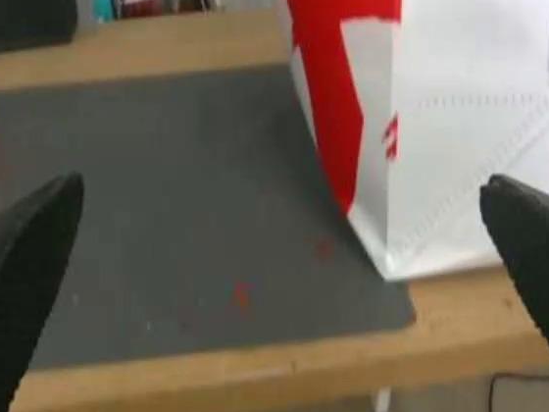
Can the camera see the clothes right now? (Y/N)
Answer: N
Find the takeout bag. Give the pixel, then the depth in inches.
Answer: (475, 31), 11 inches
